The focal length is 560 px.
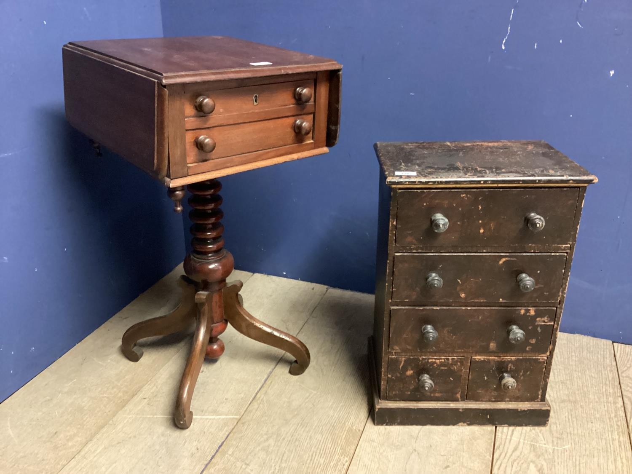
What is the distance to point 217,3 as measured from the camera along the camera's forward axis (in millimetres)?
1768

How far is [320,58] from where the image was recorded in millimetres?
1283

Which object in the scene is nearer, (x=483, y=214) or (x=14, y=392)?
(x=483, y=214)

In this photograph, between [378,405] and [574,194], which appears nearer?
[574,194]

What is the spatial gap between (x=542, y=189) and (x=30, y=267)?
1311mm

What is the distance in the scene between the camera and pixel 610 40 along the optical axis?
1.44 m

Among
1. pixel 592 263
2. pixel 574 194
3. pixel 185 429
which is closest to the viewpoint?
pixel 574 194

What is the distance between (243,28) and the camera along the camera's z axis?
1771 millimetres

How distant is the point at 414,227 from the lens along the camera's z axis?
3.97 feet

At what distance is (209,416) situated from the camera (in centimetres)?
144

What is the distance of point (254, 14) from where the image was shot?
5.71 ft

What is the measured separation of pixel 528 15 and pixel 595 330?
3.23ft

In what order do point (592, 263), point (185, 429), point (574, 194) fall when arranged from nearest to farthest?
point (574, 194), point (185, 429), point (592, 263)

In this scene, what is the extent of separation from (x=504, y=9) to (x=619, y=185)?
0.59 metres

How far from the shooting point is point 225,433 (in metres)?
1.39

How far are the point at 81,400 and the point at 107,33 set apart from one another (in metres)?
1.05

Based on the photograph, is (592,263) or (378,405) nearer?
(378,405)

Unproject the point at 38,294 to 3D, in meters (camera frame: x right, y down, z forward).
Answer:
(-0.77, 0.16, 1.56)

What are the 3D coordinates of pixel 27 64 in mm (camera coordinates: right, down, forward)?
(-731, -436, 1410)

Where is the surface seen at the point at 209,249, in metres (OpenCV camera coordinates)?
(-0.28, 0.03, 1.45)

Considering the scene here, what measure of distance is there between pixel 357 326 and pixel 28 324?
97cm

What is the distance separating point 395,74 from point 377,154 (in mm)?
421

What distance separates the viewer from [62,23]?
1491 millimetres
